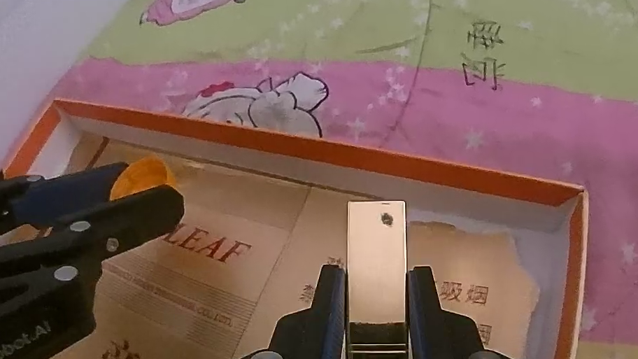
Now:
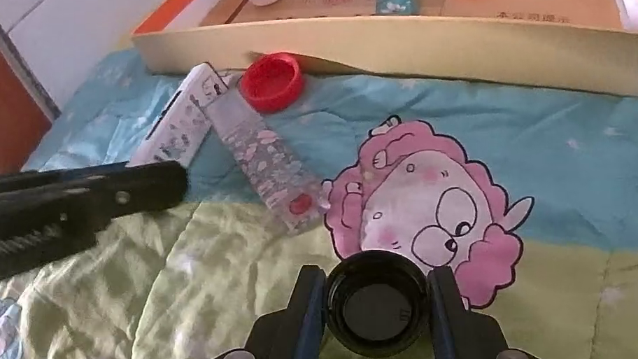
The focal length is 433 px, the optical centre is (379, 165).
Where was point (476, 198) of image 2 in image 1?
out of view
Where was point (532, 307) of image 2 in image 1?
out of view
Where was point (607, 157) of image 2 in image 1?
out of view
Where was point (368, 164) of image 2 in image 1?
out of view
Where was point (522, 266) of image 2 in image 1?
out of view
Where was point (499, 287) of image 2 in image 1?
out of view
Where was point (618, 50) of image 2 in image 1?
out of view
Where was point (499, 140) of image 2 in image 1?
out of view
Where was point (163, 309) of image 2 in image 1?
out of view
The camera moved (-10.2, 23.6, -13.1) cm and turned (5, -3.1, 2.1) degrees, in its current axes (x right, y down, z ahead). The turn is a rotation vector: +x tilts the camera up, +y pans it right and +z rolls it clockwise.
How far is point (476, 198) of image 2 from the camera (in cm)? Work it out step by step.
Match in image 1: out of view, so can't triangulate
Depth ≈ 14.9 cm
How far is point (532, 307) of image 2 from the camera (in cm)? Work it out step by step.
Match in image 1: out of view, so can't triangulate
Depth ≈ 12.0 cm
